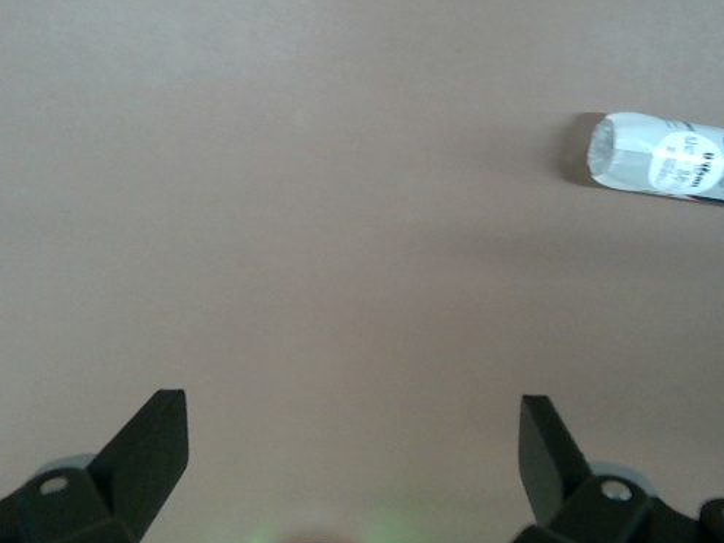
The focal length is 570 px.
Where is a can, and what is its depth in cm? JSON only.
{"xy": [640, 152], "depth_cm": 52.3}
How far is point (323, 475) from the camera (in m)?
0.677
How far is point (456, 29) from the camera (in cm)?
56.3
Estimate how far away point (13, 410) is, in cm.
64.6
